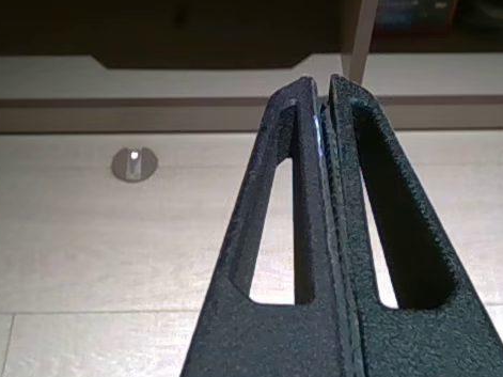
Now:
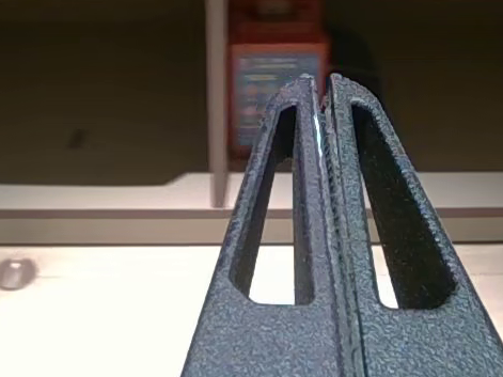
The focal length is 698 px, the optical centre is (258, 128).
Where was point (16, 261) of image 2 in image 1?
[135, 150]
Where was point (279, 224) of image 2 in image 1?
[415, 112]
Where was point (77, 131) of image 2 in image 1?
[184, 7]
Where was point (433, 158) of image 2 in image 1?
out of view
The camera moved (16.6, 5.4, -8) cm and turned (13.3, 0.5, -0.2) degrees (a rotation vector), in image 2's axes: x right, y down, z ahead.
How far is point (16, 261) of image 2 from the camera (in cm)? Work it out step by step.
Match in image 1: (135, 150)
Lens distortion: small
Corrected for the turn = (135, 150) rotated by (-13.3, -0.5, 0.2) degrees = (124, 316)
Disparity in x = 124 − 16 = 108 px
Pixels from centre = 124 − 258 = -134 px
Depth = (focal length × move right − pixels from centre × move ahead) / disparity = (698 × 16.6 − (-134) × (-8)) / 108 = (11586.8 − 1072) / 108 = 10514.8 / 108 = 97.4 cm
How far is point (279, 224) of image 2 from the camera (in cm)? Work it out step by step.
Match in image 1: (415, 112)
Lens distortion: small
Corrected for the turn = (415, 112) rotated by (-13.3, -0.5, 0.2) degrees = (412, 277)
Disparity in x = 412 − 279 = 133 px
Pixels from centre = 412 − 258 = 154 px
Depth = (focal length × move right − pixels from centre × move ahead) / disparity = (698 × 16.6 − 154 × (-8)) / 133 = (11586.8 − (-1232)) / 133 = 12818.8 / 133 = 96.4 cm
